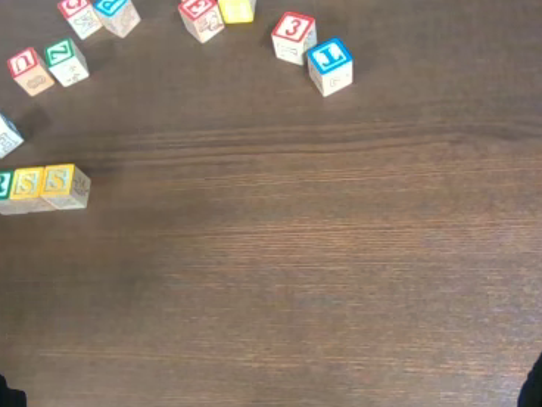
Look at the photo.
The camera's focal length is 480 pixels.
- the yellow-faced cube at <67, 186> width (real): 3.8 centimeters
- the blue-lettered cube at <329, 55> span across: 3.8 centimeters
